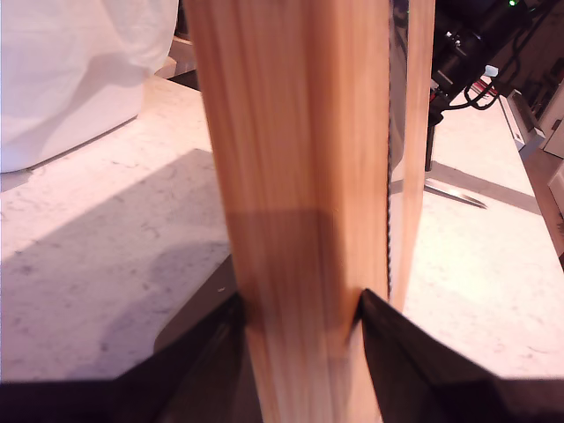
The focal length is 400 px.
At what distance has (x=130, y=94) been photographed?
38.7cm

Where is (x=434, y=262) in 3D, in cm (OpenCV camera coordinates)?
(11.6, 3.5, 32.8)

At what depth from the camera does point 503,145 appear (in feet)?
2.014

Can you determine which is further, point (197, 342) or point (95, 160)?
point (95, 160)

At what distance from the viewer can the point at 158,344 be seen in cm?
21.2

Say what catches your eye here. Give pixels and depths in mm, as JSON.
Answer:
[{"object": "block", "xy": [291, 176], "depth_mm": 86}, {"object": "white bag", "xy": [71, 71], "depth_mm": 294}]

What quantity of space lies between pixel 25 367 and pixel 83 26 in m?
0.229

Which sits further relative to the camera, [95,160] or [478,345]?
[95,160]

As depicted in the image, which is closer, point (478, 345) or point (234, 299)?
point (234, 299)

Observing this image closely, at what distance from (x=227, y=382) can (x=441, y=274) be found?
0.819ft

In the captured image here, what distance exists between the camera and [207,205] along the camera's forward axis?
0.323 meters

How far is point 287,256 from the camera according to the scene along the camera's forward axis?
96 millimetres

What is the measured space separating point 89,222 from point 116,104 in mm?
148

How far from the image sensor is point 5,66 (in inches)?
9.60

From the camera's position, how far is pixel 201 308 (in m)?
0.237

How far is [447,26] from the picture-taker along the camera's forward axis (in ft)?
1.305

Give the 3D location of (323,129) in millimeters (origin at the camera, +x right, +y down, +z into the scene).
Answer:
(7, -19, 82)

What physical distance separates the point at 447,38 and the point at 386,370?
38.8 centimetres
